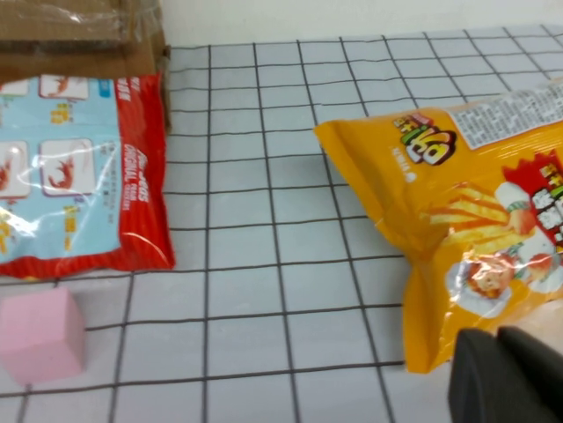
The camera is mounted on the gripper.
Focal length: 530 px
Q: Depth of the surface at 173,302 from the viewer?
A: 34.0 centimetres
Q: How much further from the lens than the surface at 76,343 is the surface at 522,52?
A: 29.9 centimetres
Q: Could you check if the surface at 457,315 is closer to the camera than 20 centimetres?
A: no
Q: The surface at 415,44 and the large orange chip bag @ 478,242: which is further from the camera?
A: the surface at 415,44
